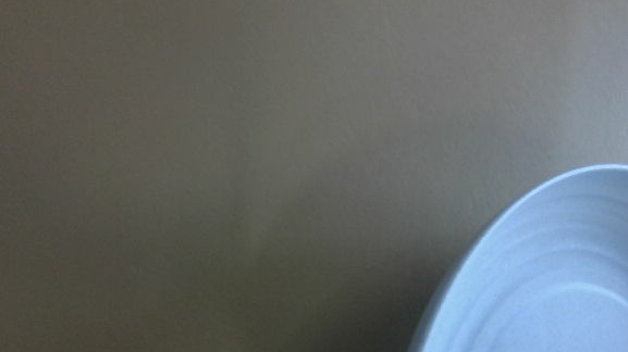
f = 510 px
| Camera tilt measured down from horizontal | 71° |
